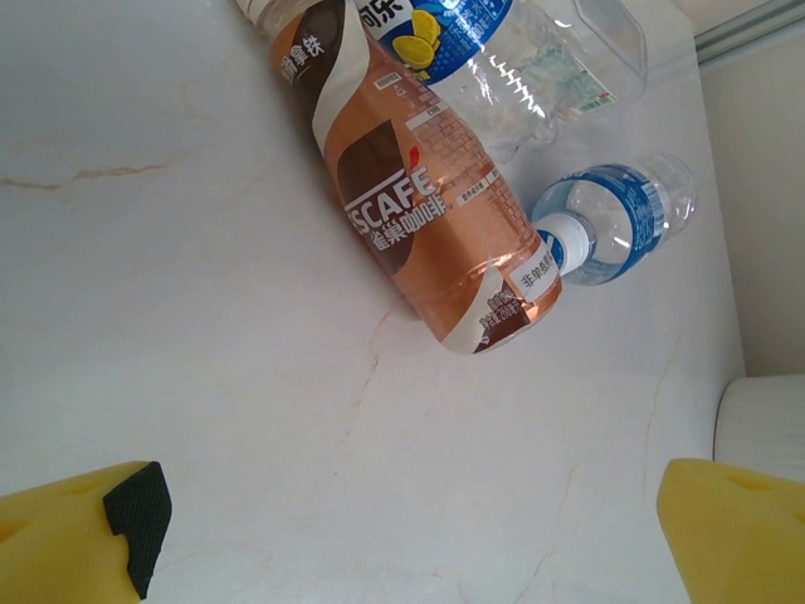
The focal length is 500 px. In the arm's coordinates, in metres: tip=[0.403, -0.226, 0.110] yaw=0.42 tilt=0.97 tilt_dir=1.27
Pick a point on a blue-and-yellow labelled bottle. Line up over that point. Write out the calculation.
Blue-and-yellow labelled bottle: at (440, 25)
Where the gripper would land: (213, 455)
Error right in the image ≈ 0.057 m
Error up in the image ≈ 0.164 m
Image right, in the arm's axes = (cos(yaw), sin(yaw)) = (cos(0.42), sin(0.42)) = (0.913, 0.408)
Image up, in the arm's axes = (-sin(yaw), cos(yaw)) = (-0.408, 0.913)
Move = error right × image right + error up × image up = 0.057 × (0.913, 0.408) + 0.164 × (-0.408, 0.913) = (-0.015, 0.173) m
Target = tip + move = (0.403, -0.226) + (-0.015, 0.173) = (0.388, -0.053) m
Distance to move = √((-0.015)² + 0.173²) = 0.174 m
Lined up already (within 0.02 m)? 0.174 ≥ 0.02, so no
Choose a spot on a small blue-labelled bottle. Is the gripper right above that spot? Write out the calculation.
Small blue-labelled bottle: at (618, 222)
Where the gripper would land: (213, 455)
Error right in the image ≈ 0.179 m
Error up in the image ≈ 0.109 m
Image right, in the arm's axes = (cos(yaw), sin(yaw)) = (cos(0.42), sin(0.42)) = (0.913, 0.408)
Image up, in the arm's axes = (-sin(yaw), cos(yaw)) = (-0.408, 0.913)
Move = error right × image right + error up × image up = 0.179 × (0.913, 0.408) + 0.109 × (-0.408, 0.913) = (0.119, 0.173) m
Target = tip + move = (0.403, -0.226) + (0.119, 0.173) = (0.522, -0.053) m
Distance to move = √(0.119² + 0.173²) = 0.210 m
Lined up (within 0.02 m)? 0.210 ≥ 0.02, so no
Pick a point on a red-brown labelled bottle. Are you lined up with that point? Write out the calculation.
Red-brown labelled bottle: at (428, 214)
Where the gripper would land: (213, 455)
Error right in the image ≈ 0.048 m
Error up in the image ≈ 0.081 m
Image right, in the arm's axes = (cos(yaw), sin(yaw)) = (cos(0.42), sin(0.42)) = (0.913, 0.408)
Image up, in the arm's axes = (-sin(yaw), cos(yaw)) = (-0.408, 0.913)
Move = error right × image right + error up × image up = 0.048 × (0.913, 0.408) + 0.081 × (-0.408, 0.913) = (0.011, 0.094) m
Target = tip + move = (0.403, -0.226) + (0.011, 0.094) = (0.414, -0.132) m
Distance to move = √(0.011² + 0.094²) = 0.095 m
Lined up (within 0.02 m)? 0.095 ≥ 0.02, so no
